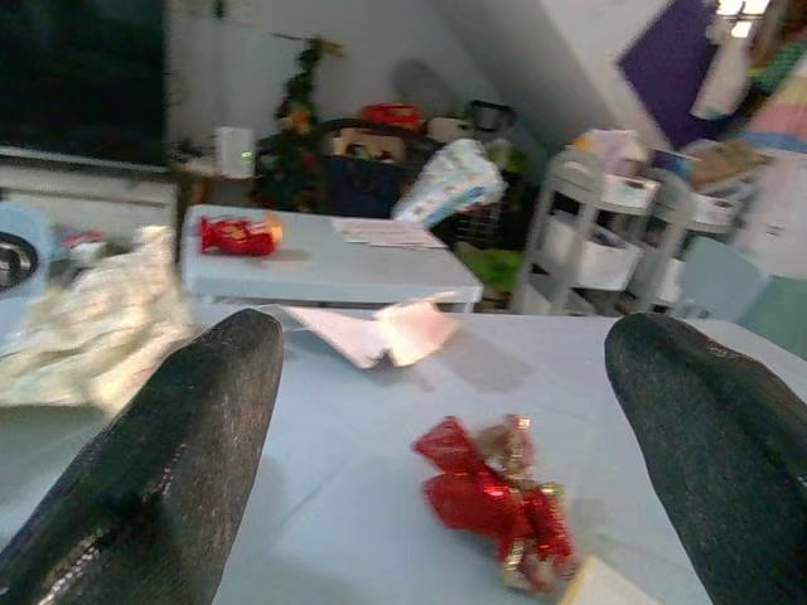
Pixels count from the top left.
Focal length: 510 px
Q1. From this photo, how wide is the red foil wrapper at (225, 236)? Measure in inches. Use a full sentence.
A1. Side to side, the width of the red foil wrapper at (225, 236) is about 3.3 inches.

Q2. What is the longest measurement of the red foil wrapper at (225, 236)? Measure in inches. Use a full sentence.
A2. The span of the red foil wrapper at (225, 236) along its longest direction is 6.9 inches.

